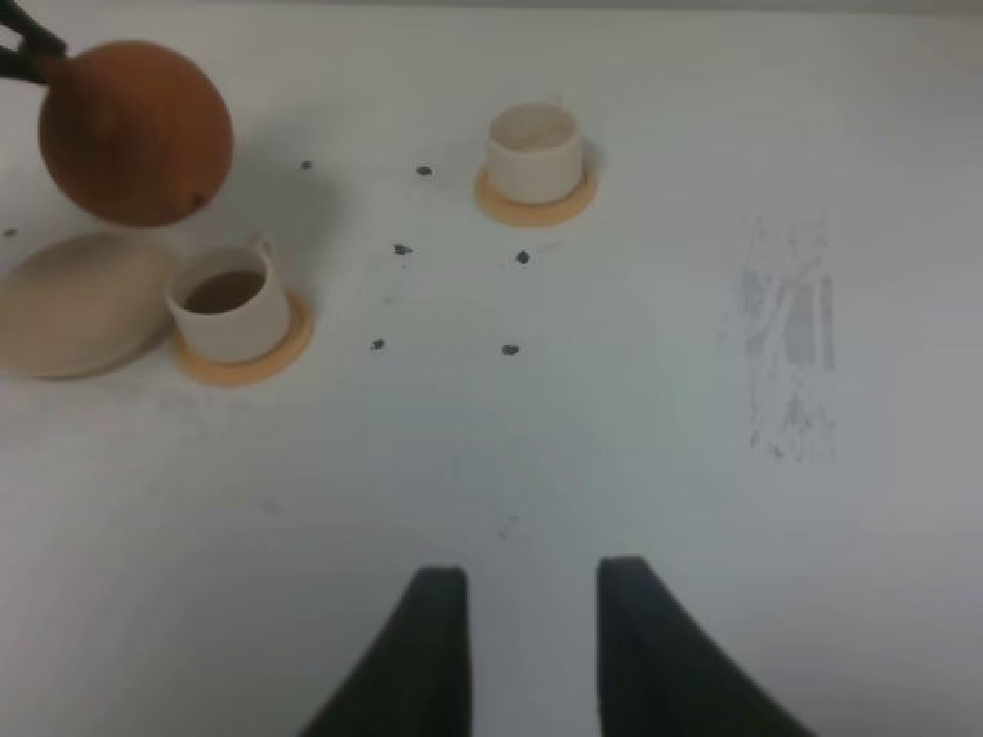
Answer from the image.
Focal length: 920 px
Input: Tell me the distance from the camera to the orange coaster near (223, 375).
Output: roughly 41.5 cm
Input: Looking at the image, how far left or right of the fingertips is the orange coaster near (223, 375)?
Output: left: 12.2 cm
